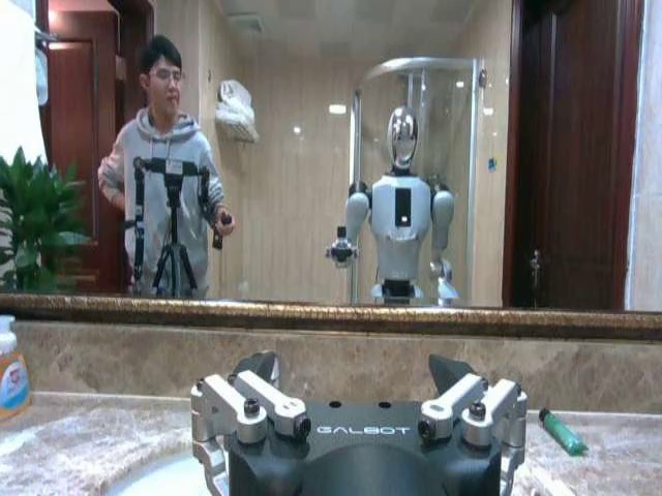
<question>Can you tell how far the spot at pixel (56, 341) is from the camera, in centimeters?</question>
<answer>I'd say 49.3 cm.</answer>
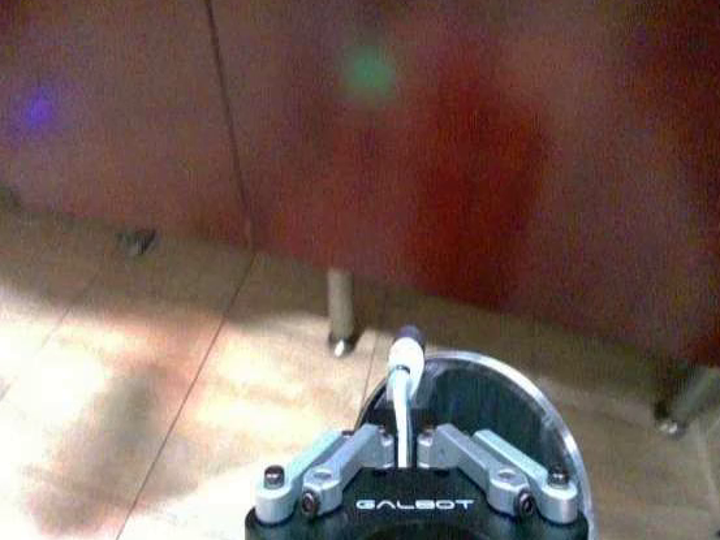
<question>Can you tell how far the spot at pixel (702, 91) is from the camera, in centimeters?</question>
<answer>I'd say 39.6 cm.</answer>
